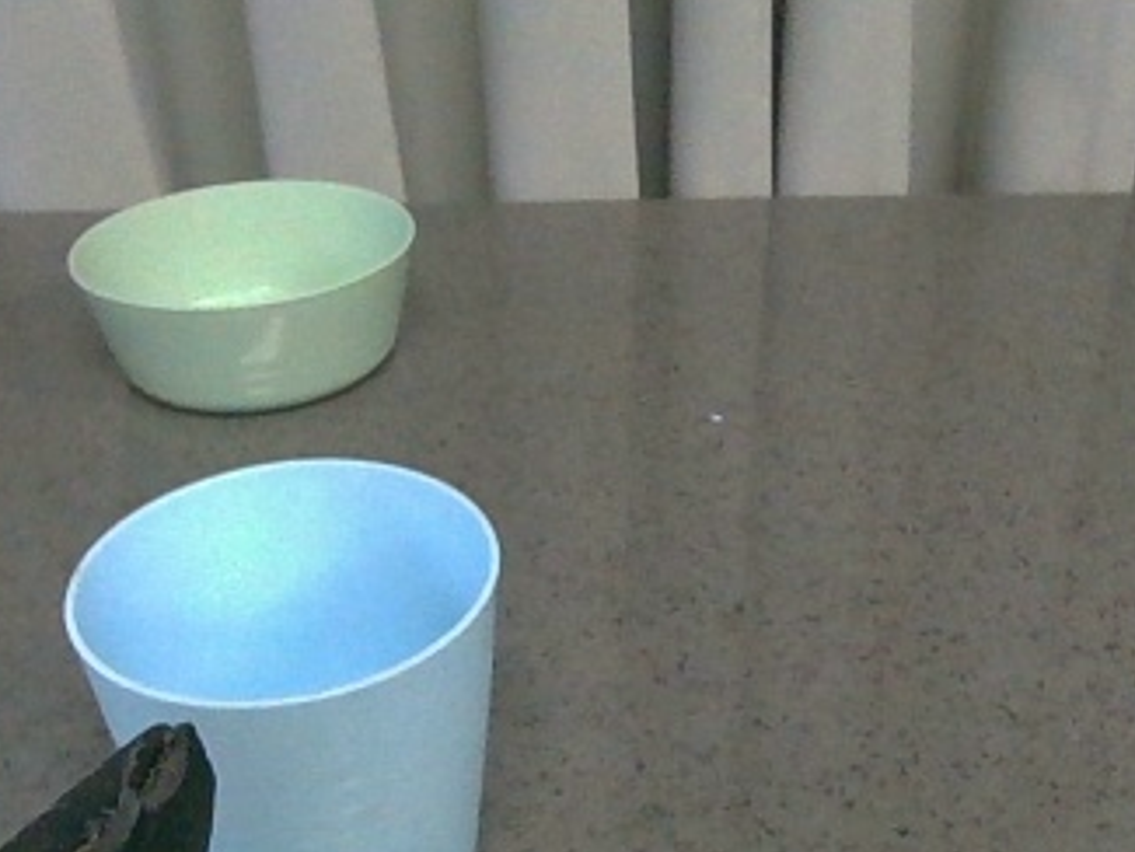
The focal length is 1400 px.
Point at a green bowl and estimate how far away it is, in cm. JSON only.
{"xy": [204, 326], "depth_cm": 44.2}
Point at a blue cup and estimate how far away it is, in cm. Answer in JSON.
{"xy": [295, 612], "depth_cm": 29.1}
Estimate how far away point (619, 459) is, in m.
0.45
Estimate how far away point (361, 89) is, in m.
0.63
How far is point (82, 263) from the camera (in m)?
0.48
